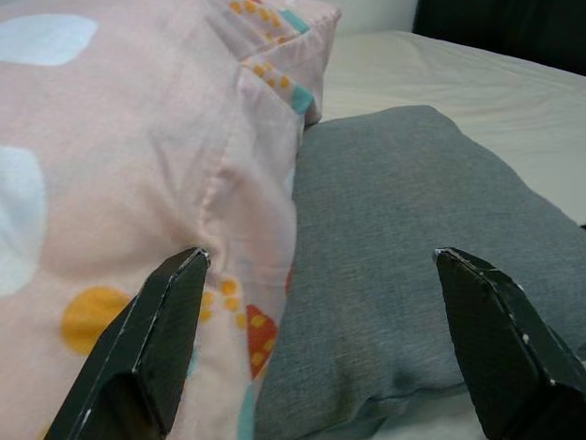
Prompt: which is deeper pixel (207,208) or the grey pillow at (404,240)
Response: The grey pillow at (404,240) sits farther back.

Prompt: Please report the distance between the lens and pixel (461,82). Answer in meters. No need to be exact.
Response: Pixel (461,82) sits about 0.84 meters away.

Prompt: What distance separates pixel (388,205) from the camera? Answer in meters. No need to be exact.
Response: Somewhere near 0.22 meters.

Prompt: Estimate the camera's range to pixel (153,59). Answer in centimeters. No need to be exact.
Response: Approximately 13 centimeters.

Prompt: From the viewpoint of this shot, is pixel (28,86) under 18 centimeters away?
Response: yes

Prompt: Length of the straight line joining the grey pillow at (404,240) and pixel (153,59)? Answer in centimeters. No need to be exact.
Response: About 14 centimeters apart.

